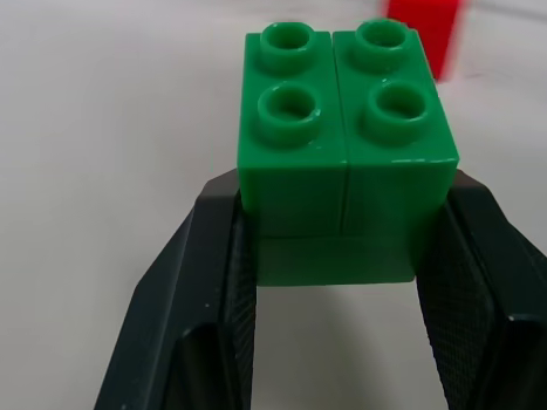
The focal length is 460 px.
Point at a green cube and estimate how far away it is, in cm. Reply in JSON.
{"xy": [353, 147], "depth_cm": 7.2}
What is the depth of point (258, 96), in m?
0.081
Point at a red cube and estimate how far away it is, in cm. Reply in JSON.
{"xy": [428, 9], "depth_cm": 18.4}
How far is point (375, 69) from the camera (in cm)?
8.3
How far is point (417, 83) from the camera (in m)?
0.081
